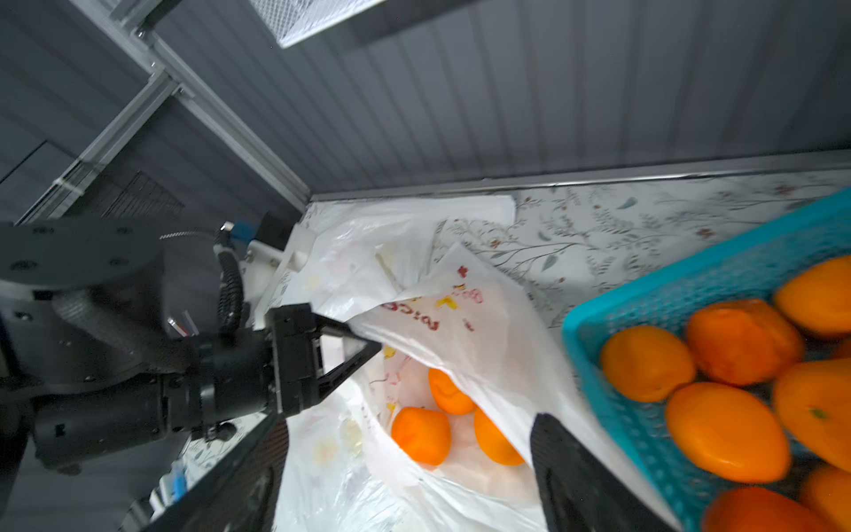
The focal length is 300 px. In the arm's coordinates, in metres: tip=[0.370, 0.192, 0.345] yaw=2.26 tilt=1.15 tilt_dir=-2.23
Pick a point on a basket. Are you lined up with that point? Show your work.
Basket: at (645, 299)
Spot straight below the gripper: (540, 478)
Gap right in the image ≈ 0.138 m
Gap up in the image ≈ 0.130 m
Image right, in the arm's axes = (cos(yaw), sin(yaw)) = (cos(2.26), sin(2.26)) = (-0.636, 0.772)
Image up, in the arm's axes = (-sin(yaw), cos(yaw)) = (-0.772, -0.636)
Move = gap right × image right + gap up × image up = 0.138 × (-0.636, 0.772) + 0.130 × (-0.772, -0.636) = (-0.188, 0.024) m
Target = tip + move = (0.370, 0.192) + (-0.188, 0.024) = (0.182, 0.216) m
Length of the move = √((-0.188)² + 0.024²) = 0.190 m
Lined up (within 0.02 m)? 0.190 ≥ 0.02, so no
